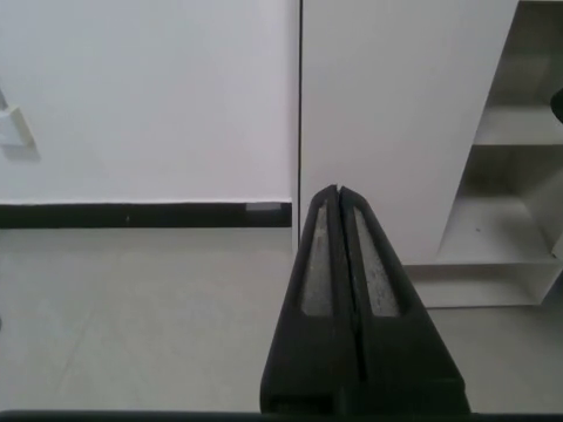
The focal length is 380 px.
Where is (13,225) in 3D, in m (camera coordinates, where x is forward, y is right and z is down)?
(0.853, -0.577, 0.032)

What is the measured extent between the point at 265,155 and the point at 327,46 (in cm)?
37.4

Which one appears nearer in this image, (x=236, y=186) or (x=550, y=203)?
(x=550, y=203)

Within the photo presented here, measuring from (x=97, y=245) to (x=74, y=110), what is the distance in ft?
0.919

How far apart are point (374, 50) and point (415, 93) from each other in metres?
0.073

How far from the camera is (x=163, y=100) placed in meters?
0.702

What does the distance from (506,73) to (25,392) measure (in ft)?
3.159

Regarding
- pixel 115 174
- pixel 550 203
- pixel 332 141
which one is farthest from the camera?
pixel 115 174

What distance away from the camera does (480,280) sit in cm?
72.7

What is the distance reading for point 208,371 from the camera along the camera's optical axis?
0.628m

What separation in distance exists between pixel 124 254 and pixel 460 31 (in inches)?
28.23

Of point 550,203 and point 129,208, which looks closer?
point 550,203

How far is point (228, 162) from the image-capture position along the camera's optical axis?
2.542 ft

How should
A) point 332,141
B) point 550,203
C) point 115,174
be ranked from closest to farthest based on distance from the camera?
1. point 332,141
2. point 550,203
3. point 115,174

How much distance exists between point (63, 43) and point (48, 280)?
1.441 ft

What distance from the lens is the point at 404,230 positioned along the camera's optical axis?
575 millimetres

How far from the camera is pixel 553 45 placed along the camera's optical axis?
0.614 m

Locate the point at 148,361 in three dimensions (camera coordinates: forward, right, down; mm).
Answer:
(643, -221, 250)

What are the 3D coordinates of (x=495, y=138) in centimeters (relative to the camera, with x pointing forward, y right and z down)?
(55.4, 32.1, -10.9)

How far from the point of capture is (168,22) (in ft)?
2.064

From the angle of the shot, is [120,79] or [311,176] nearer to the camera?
[311,176]

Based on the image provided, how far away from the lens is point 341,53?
1.350ft

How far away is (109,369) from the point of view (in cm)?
63.3
